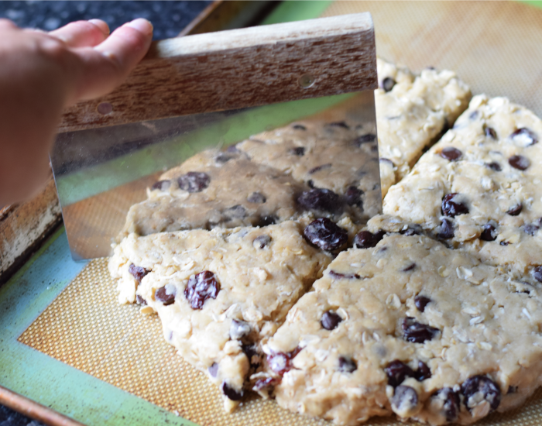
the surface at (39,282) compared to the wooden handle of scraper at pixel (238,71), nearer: wooden handle of scraper at pixel (238,71)
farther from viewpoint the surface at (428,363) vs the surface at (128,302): surface at (128,302)
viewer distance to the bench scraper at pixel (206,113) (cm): 36.6
